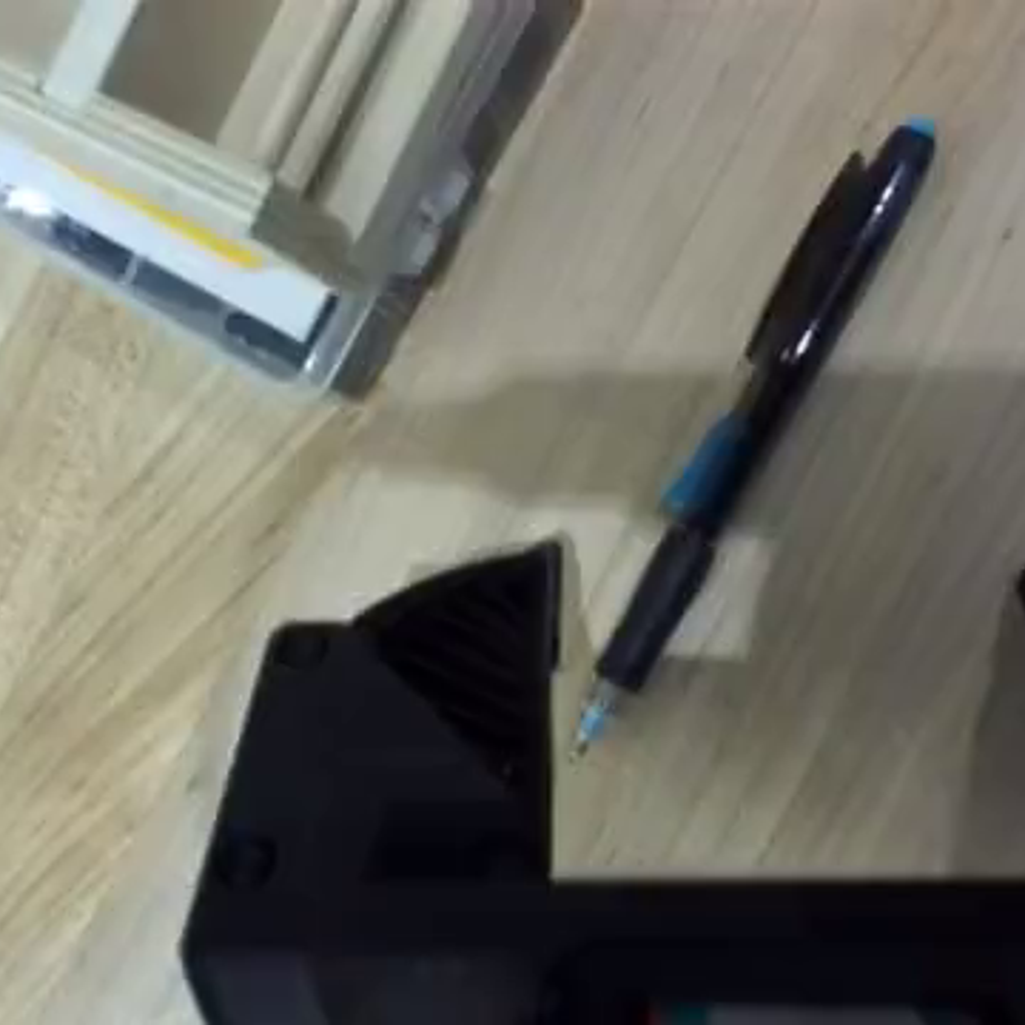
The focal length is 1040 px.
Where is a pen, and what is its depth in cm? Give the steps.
Pixel: (849, 232)
Edges: (575, 732), (911, 121)
Size in pixels = sqrt((911 - 575)^2 + (732 - 121)^2) = 697 px
True size: about 14.3 cm
Distance from the camera = focal length * true size / size in pixels = 1040 * 14.3 / 697 = 21.3 cm
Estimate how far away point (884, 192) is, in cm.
20.9
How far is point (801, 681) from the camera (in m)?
0.214
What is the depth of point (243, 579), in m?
0.237
